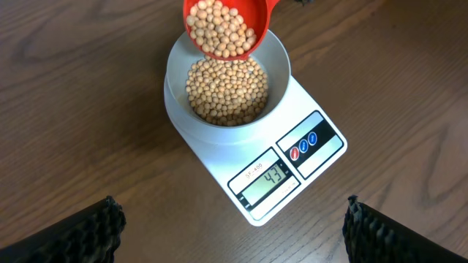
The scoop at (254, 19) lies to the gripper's right.
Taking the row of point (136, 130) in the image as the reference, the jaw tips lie below it.
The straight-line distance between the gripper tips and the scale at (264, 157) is 18cm.
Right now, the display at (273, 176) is 18cm from the gripper tips.
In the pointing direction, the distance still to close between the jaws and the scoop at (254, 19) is 12cm.
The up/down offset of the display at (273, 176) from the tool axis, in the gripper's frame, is 9cm down.
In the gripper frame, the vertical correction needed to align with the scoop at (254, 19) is 7cm up.
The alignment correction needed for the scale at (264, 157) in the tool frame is 3cm right and 7cm down.
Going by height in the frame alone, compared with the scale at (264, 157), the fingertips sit lower.
